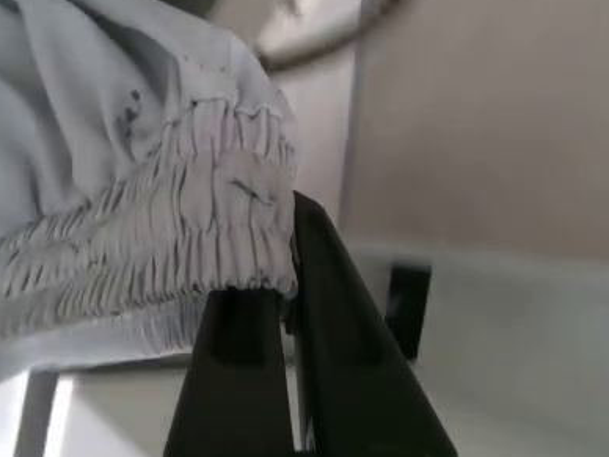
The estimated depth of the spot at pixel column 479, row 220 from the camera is 91.9 centimetres.
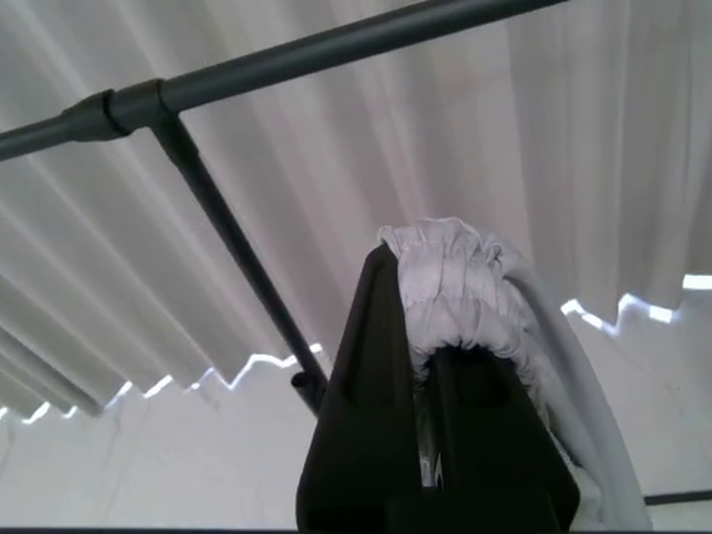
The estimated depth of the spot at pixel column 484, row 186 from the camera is 114.4 centimetres.
